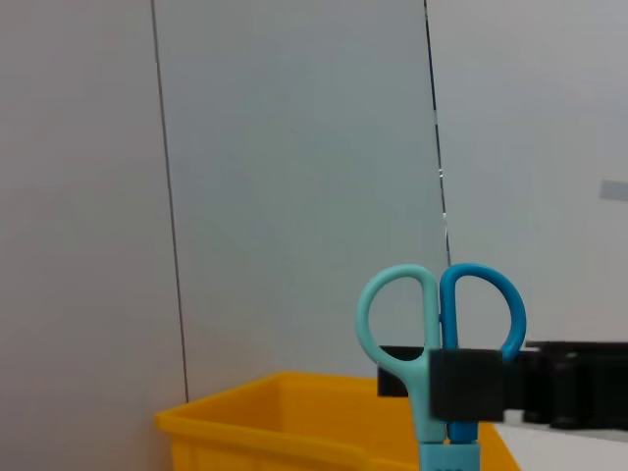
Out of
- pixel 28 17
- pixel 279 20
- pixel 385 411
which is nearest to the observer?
pixel 28 17

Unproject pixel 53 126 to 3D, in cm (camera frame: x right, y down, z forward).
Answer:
(-17.4, -7.7, 41.3)

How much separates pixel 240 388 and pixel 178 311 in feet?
0.285

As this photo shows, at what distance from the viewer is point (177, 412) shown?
443mm

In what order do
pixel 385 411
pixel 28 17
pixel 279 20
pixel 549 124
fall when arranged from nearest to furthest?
pixel 28 17 → pixel 385 411 → pixel 279 20 → pixel 549 124

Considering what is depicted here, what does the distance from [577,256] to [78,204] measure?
521 millimetres

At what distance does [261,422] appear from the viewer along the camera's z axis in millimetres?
509

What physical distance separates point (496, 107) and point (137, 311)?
486 mm

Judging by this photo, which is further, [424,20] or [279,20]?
[424,20]

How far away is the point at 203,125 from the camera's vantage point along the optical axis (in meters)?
0.507

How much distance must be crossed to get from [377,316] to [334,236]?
109 mm

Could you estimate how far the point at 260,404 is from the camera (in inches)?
20.12

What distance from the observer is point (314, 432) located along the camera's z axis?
0.509 meters

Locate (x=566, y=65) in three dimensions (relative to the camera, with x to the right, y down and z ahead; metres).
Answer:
(0.282, -0.188, 0.657)

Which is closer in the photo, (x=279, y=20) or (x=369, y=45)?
(x=279, y=20)

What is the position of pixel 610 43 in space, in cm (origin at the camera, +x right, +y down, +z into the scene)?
(31.5, -20.2, 62.7)

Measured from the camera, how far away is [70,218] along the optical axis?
0.417 m

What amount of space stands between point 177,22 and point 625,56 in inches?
17.76

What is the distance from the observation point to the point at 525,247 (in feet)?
2.301

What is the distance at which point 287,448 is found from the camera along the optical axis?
0.355 meters

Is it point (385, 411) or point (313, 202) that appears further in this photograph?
point (313, 202)

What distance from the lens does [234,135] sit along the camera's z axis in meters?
0.530

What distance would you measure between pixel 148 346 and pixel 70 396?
66 mm
